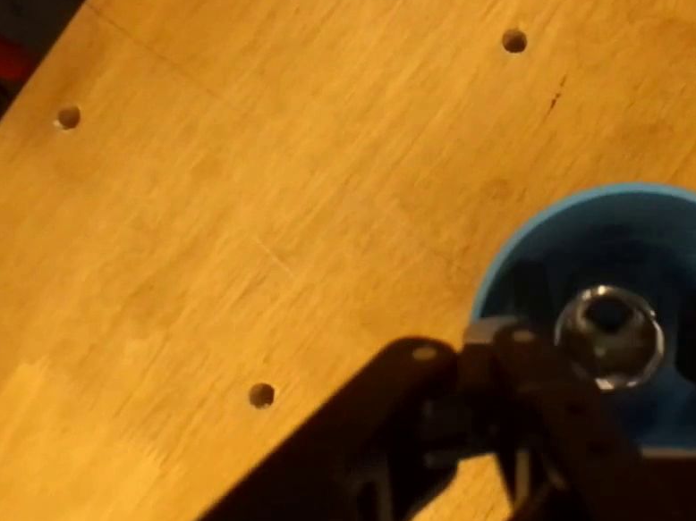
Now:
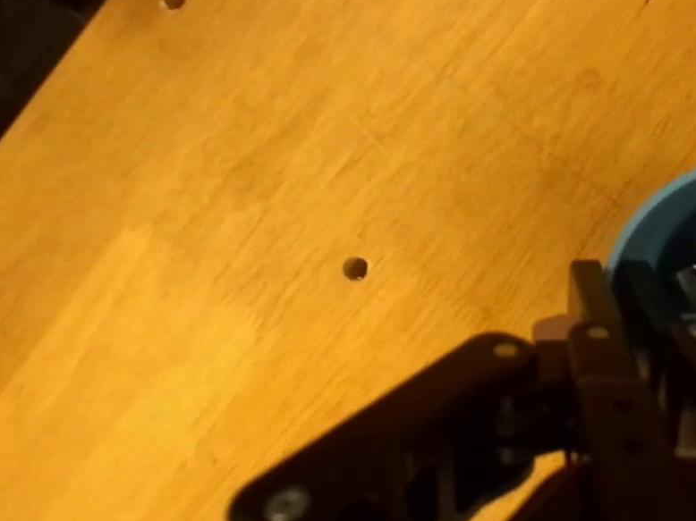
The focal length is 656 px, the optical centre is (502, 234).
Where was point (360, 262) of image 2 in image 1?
[267, 388]
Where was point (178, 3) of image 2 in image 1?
[73, 122]
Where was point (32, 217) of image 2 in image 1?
out of view
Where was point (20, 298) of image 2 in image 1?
out of view
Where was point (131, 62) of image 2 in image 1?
[26, 185]
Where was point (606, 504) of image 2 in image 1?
on the gripper
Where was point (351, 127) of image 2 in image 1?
[253, 246]
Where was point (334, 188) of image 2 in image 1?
[237, 311]
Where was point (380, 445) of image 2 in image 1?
on the gripper
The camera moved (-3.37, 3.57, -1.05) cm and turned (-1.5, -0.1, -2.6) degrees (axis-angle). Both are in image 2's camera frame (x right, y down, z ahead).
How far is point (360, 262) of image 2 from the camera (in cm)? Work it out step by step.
Same point in image 1: (267, 388)
Lens distortion: small
Without the rotation = (267, 388) rotated by (1.5, 0.1, 2.6) degrees = (263, 359)
Shift in x = 263 - 360 = -97 px
Pixels from centre = 263 - 502 = -239 px
Depth = (focal length · move right - pixels from centre · move ahead) / shift = (656 · (-3.37) - (-239) · (-1.05)) / (-97) = (-2210.72 - 250.95) / (-97) = -2461.67 / (-97) = 25.4 cm
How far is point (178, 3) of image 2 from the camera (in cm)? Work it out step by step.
Same point in image 1: (73, 122)
Lens distortion: small
Without the rotation = (73, 122) rotated by (1.5, 0.1, 2.6) degrees = (78, 85)
Shift in x = 78 - 178 = -100 px
Pixels from centre = 78 - 502 = -424 px
Depth = (focal length · move right - pixels from centre · move ahead) / shift = (656 · (-3.37) - (-424) · (-1.05)) / (-100) = (-2210.72 - 445.2) / (-100) = -2655.92 / (-100) = 26.6 cm
